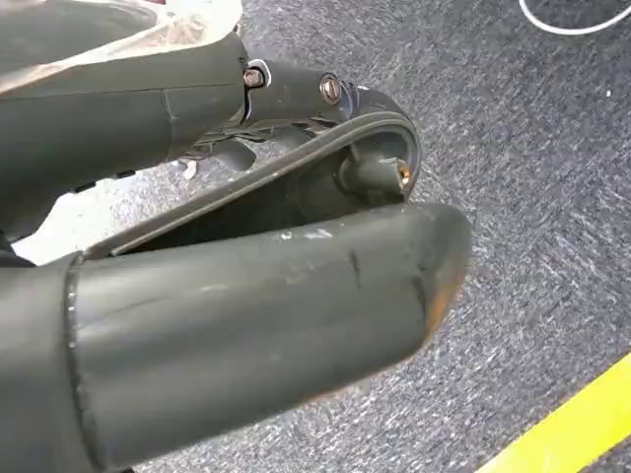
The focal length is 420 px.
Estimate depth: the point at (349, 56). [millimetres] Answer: roughly 843 millimetres
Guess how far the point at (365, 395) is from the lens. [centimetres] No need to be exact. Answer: roughly 64 centimetres
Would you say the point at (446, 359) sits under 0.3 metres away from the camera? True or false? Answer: false
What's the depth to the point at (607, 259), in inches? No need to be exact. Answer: roughly 20 inches
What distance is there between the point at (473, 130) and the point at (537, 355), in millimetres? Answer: roughly 339 millimetres
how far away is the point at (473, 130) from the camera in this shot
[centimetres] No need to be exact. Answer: roughly 66 centimetres
